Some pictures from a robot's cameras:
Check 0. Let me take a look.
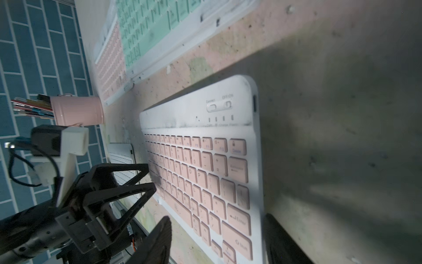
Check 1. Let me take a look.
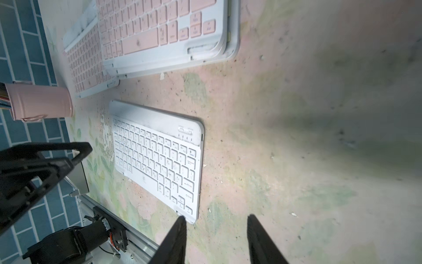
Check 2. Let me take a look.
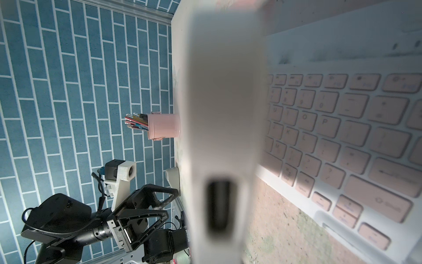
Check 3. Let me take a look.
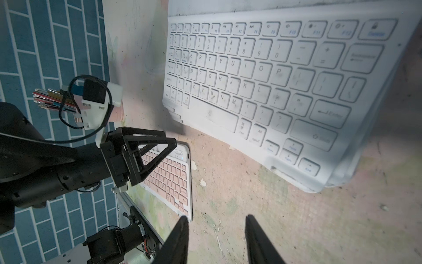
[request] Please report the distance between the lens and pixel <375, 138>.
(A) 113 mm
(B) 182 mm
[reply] A
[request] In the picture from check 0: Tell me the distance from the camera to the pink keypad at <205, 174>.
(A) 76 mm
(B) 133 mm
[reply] B
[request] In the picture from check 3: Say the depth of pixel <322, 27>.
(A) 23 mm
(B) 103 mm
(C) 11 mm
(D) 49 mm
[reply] B
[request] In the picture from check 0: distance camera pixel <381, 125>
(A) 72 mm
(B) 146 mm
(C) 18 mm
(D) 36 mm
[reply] A
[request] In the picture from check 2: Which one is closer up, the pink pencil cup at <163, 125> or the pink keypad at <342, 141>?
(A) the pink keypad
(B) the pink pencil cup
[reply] A
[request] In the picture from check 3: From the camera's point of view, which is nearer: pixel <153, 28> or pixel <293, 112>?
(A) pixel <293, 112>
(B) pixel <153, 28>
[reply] A
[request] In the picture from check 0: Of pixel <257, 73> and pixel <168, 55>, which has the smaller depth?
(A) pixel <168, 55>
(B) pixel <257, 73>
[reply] B
